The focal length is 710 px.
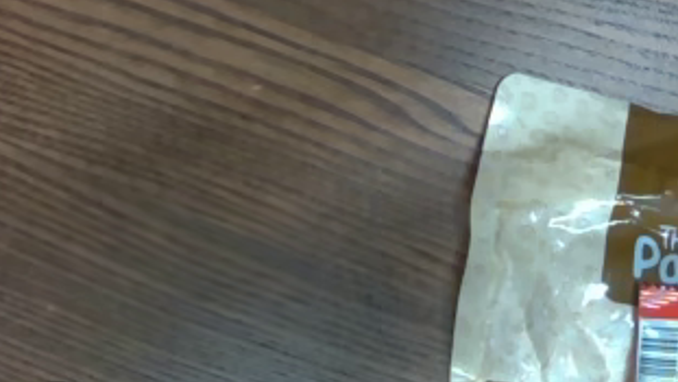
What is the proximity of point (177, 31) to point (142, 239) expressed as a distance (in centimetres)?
7.0

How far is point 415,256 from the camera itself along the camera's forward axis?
239 mm

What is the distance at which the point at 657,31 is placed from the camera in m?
0.216

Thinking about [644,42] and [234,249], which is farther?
[234,249]

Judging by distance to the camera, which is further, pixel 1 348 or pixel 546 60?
pixel 1 348

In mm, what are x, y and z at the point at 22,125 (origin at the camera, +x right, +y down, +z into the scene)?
(-102, -22, 250)

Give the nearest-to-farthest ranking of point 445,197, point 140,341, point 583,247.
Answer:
point 583,247 < point 445,197 < point 140,341

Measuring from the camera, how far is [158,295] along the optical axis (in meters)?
0.253

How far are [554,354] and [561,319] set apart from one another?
1.2 centimetres

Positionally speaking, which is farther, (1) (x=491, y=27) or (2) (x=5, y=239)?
(2) (x=5, y=239)

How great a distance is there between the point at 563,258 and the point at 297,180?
90 mm

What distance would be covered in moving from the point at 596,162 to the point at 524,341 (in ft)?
0.202

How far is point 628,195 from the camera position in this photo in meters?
0.211

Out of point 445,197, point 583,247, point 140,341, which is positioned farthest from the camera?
point 140,341

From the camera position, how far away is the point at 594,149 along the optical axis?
21.7 centimetres

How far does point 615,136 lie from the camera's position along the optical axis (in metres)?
0.218

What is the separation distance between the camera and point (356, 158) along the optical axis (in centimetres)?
23.6

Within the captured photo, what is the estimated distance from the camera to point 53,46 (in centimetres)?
24.5

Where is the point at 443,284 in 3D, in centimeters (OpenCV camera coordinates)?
(3.6, 3.2, 23.9)

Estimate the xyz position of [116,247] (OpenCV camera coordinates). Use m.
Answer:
(-0.073, 0.019, 0.252)

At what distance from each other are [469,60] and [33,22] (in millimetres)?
141

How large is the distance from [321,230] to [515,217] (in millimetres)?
65

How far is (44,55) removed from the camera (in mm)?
245
